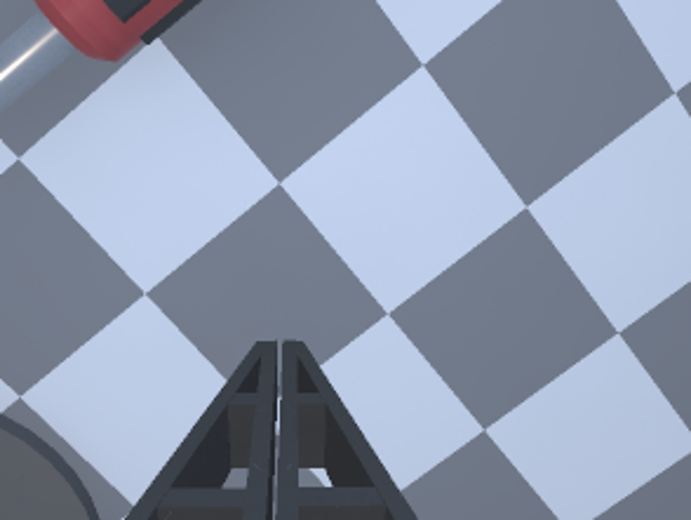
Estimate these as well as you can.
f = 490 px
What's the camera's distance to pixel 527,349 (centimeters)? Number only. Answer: 13.0
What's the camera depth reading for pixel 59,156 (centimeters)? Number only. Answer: 10.2
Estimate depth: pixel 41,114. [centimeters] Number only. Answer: 9.9
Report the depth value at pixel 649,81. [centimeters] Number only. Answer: 11.5
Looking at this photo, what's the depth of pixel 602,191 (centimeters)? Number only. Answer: 12.1
